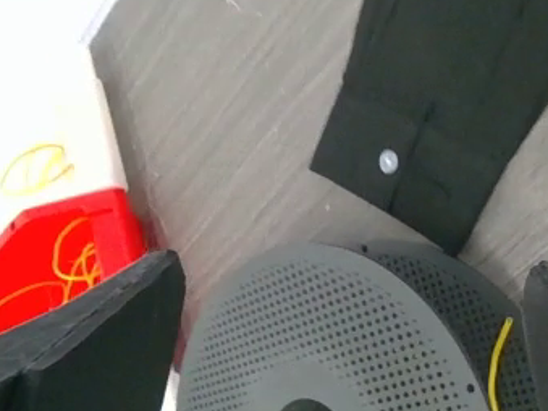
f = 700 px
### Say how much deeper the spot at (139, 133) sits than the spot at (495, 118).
Roughly 217 mm.

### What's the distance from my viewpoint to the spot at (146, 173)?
Roughly 534 mm.

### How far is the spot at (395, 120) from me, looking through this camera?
Roughly 366 mm.

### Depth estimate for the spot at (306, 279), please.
Roughly 329 mm.

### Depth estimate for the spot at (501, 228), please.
Roughly 326 mm.

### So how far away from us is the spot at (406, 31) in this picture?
Roughly 362 mm.

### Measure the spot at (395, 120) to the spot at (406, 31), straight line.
Roughly 47 mm.

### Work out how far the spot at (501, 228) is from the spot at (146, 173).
Roughly 292 mm.

